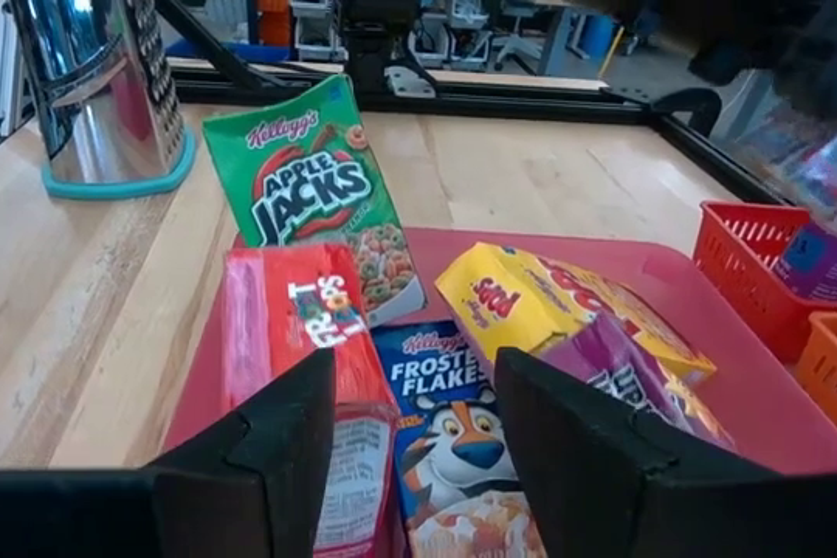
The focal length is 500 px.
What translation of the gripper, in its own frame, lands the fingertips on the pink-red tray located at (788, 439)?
16.1 centimetres right, 7.5 centimetres down and 7.1 centimetres forward.
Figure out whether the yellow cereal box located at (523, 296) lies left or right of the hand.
Right.
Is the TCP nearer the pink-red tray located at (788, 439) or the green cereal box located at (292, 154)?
The green cereal box.
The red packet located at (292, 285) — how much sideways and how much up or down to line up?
3.2 centimetres left and 0.2 centimetres up.
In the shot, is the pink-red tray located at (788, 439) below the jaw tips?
Yes.
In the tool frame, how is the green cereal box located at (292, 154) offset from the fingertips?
4.5 centimetres left, 2.9 centimetres up and 14.6 centimetres forward.
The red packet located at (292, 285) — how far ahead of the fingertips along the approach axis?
About 4.3 centimetres.
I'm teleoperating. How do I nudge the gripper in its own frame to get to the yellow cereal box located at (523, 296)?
5.6 centimetres right, 2.5 centimetres down and 10.1 centimetres forward.
